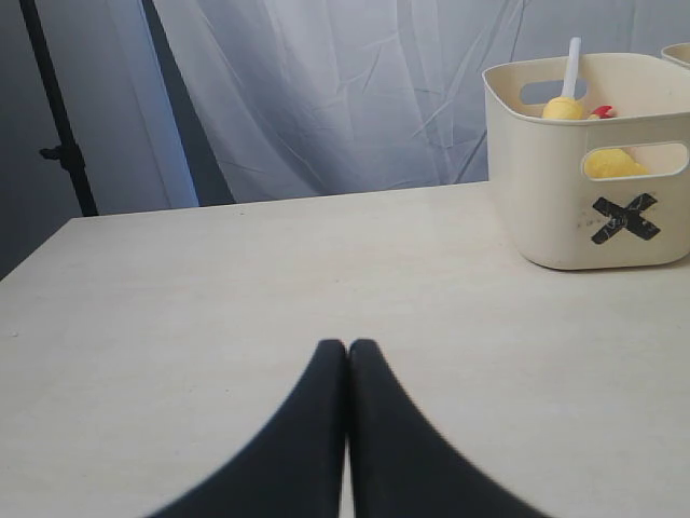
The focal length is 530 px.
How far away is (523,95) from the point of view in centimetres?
63.7

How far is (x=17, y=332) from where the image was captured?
0.504 m

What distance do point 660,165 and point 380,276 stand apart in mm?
289

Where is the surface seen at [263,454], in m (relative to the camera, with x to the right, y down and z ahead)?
(-0.011, 0.030, 0.072)

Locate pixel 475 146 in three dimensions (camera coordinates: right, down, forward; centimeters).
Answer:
(20.3, -13.6, 82.0)

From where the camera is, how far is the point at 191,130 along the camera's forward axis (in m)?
0.972

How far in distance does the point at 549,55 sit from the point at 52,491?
746 millimetres

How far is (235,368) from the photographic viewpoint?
42.4 cm

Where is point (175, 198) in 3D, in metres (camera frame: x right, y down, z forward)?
(-0.341, -0.074, 1.072)

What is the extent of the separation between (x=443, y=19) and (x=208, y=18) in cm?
36.3

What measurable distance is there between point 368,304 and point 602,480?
0.744 feet

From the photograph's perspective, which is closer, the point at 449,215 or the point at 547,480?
the point at 547,480

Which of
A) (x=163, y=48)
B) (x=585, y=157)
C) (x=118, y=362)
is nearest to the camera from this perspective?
(x=585, y=157)

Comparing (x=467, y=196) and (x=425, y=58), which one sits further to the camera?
(x=425, y=58)

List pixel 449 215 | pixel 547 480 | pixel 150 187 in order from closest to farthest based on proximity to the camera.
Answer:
pixel 547 480 → pixel 449 215 → pixel 150 187

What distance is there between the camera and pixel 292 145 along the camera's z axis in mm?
925

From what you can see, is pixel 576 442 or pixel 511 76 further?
pixel 511 76

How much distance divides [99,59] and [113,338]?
61.1cm

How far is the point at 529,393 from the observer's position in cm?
36.7

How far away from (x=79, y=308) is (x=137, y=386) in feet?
0.518

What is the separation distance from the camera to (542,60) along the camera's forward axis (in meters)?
0.618

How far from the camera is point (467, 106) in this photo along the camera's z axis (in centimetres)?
79.0

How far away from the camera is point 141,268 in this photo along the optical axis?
23.16 inches
